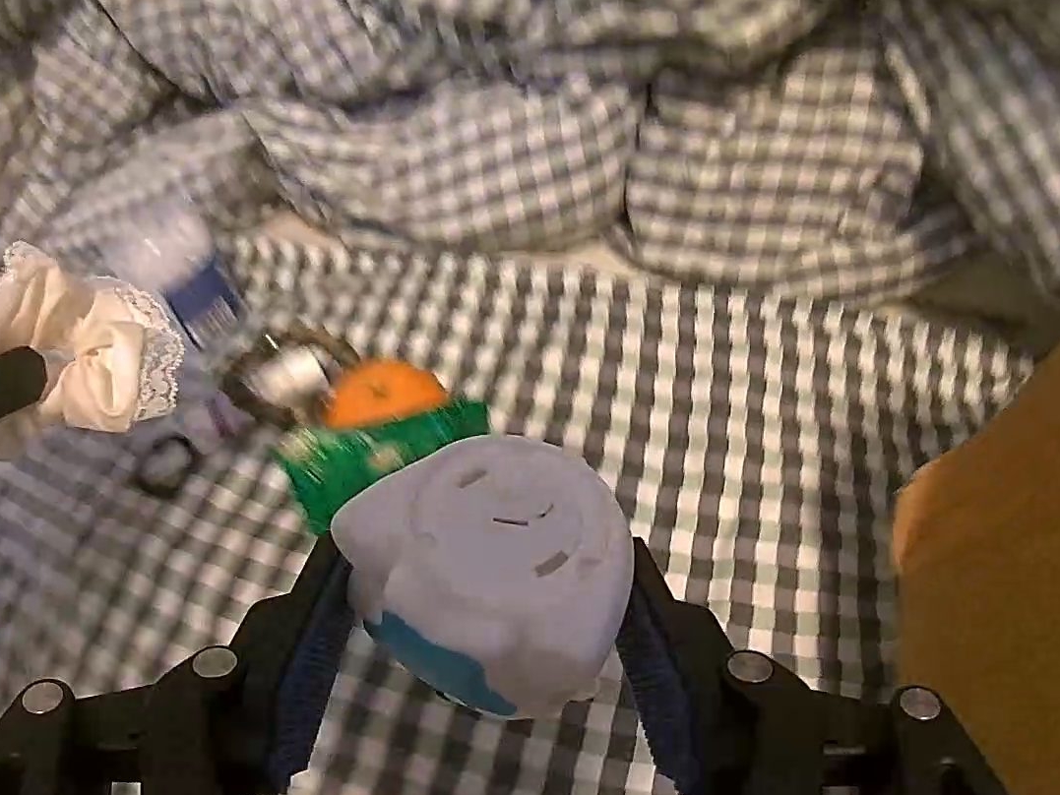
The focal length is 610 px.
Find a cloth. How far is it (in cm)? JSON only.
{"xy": [797, 21], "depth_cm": 23.6}
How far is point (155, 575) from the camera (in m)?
0.237
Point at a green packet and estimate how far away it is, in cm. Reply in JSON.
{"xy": [333, 465], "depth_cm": 22.6}
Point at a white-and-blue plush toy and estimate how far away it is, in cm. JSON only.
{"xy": [491, 554], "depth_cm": 9.4}
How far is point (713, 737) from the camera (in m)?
0.064
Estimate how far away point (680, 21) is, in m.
0.243
